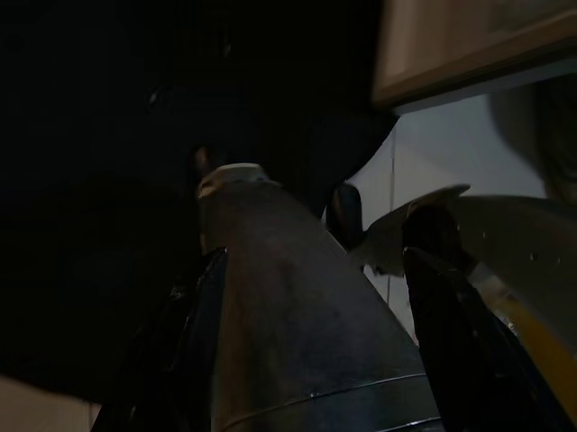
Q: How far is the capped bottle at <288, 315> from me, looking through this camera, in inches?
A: About 4.9 in.
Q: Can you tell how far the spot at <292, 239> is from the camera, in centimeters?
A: About 16.9 cm.
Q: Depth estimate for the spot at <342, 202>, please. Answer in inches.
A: About 25.5 in.
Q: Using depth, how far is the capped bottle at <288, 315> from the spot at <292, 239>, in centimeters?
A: About 5.0 cm.
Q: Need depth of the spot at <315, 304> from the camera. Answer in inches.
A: About 5.1 in.
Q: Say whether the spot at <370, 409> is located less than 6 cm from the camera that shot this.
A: No.
